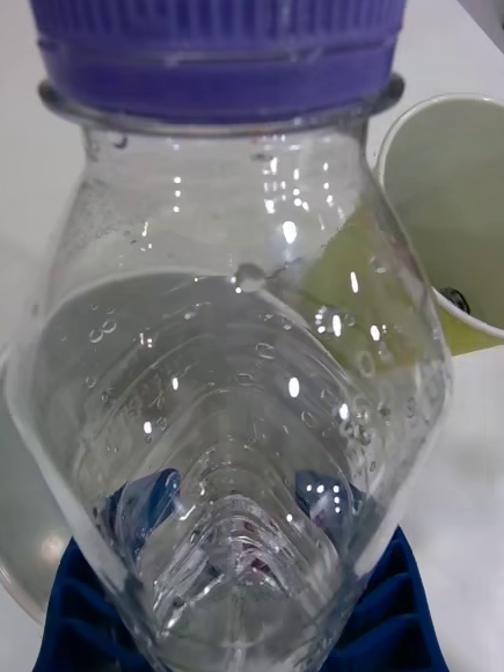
- From where this photo was taken, how far away is the point at column 61, row 132 in centimeters?
- 53.1 centimeters
- From where this photo was taken, how far away is the point at column 455, row 375 in centimeters?
- 55.7 centimeters
- From where this photo was taken, how far away is the point at column 2, row 296 in centimeters?
- 46.3 centimeters
